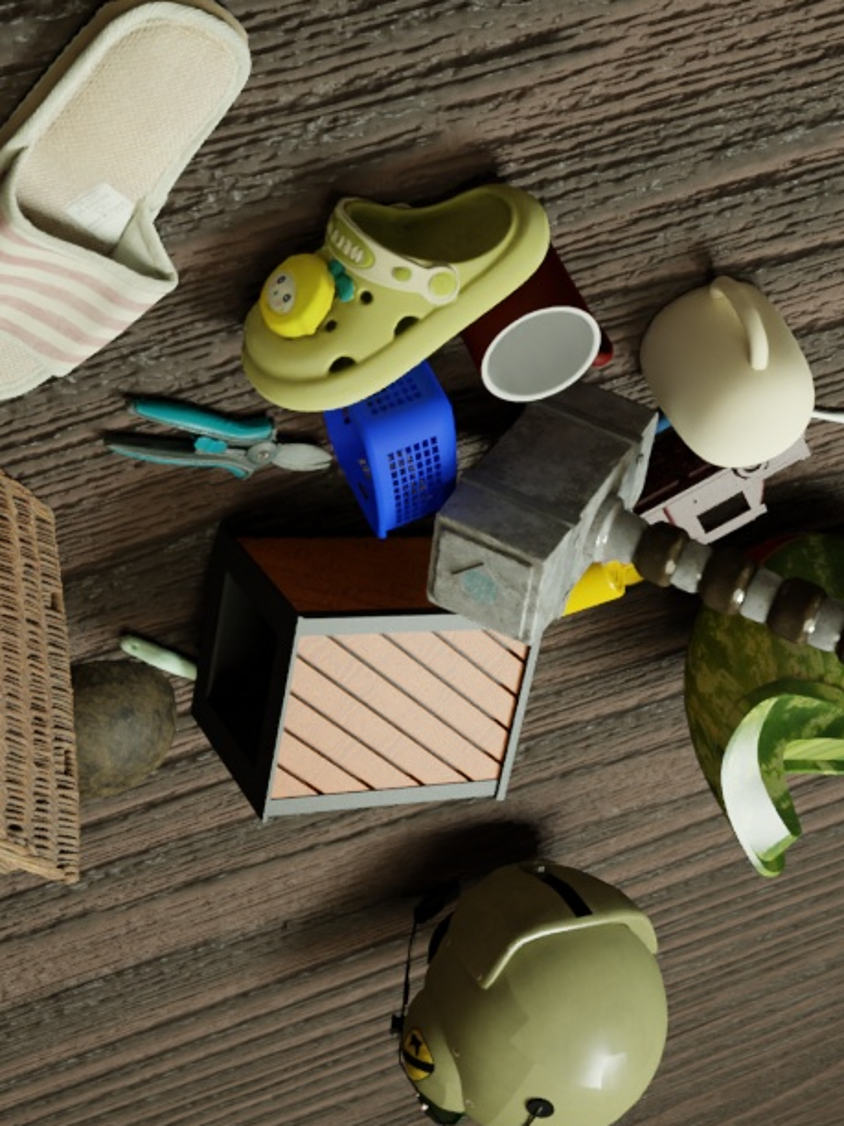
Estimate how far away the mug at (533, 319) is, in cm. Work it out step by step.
Edge pixels: (547, 251), (610, 360)
True size ≈ 7.4 cm
Size in the image = sqrt((610 - 547)^2 + (360 - 251)^2) = 126 px
Focal length ≈ 1690 px
Distance = focal length * true size / size in the image = 1690 * 7.4 / 126 = 99.3 cm
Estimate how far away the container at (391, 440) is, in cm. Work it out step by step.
Edge pixels: (371, 395), (433, 515)
True size ≈ 8.2 cm
Size in the image = sqrt((433 - 371)^2 + (515 - 395)^2) = 135 px
Distance = focal length * true size / size in the image = 1690 * 8.2 / 135 = 102.7 cm
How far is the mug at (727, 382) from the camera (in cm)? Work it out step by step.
Edge pixels: (677, 296), (777, 455)
True size ≈ 12.1 cm
Size in the image = sqrt((777 - 677)^2 + (455 - 296)^2) = 188 px
Distance = focal length * true size / size in the image = 1690 * 12.1 / 188 = 108.8 cm
